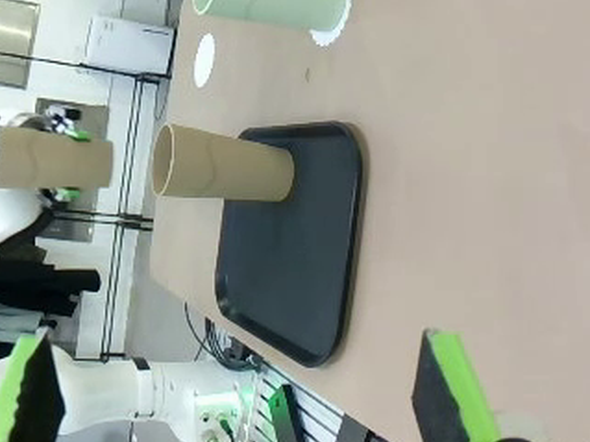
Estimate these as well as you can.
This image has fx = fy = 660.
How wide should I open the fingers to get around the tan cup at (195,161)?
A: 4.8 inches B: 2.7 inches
B
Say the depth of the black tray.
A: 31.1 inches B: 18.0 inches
A
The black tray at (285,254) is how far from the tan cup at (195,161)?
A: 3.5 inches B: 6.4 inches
B
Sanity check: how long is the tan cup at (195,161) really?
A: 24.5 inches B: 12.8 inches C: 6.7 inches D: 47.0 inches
C
